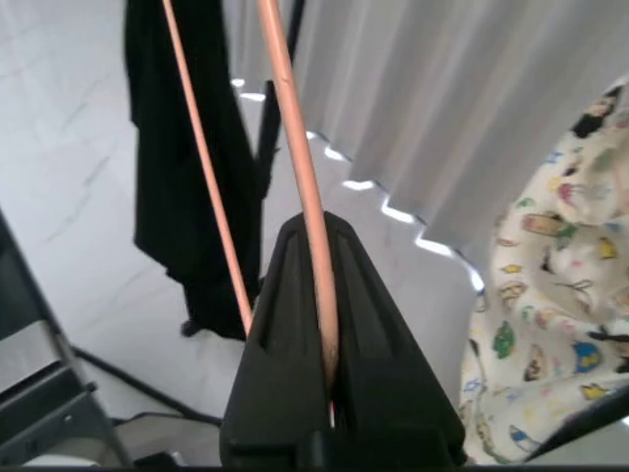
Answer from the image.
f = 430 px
Camera-to-surface at x=393, y=219 range (metres)?
I'd say 1.65 m.

Farther one, the surface at x=536, y=108 or the surface at x=367, y=24?
Probably the surface at x=367, y=24.

Please report the distance between the lens and the surface at x=421, y=290. (in metres)
Estimated at 1.47 m.

What depth does the camera see the surface at x=114, y=209 at (metres)?
Depth: 1.35 m.

Estimate the camera's range to the surface at x=430, y=38. (in metres)
That's 1.30 m.

how far away is the surface at x=612, y=454 from the camera in this shot
(in metres)
About 1.19 m from the camera.

